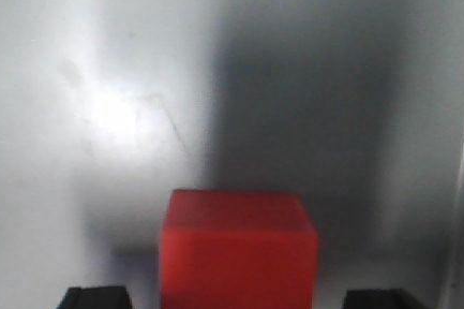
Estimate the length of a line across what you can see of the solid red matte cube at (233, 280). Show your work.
Physical span ≈ 3.4 cm
Endpoints: (161, 279), (313, 283)
Apparent span = √((313 − 161)² + (283 − 279)²) = 152 px
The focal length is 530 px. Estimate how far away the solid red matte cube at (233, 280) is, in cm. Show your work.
Distance from the camera = focal length × physical span ÷ apparent span = 530 × 3.4 ÷ 152 = 11.9 cm
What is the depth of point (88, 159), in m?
0.15
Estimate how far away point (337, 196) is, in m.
0.15
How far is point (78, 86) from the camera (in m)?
0.14
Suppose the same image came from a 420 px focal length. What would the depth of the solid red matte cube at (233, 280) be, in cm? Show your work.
Distance from the camera = focal length × physical span ÷ apparent span = 420 × 3.4 ÷ 152 = 9.4 cm
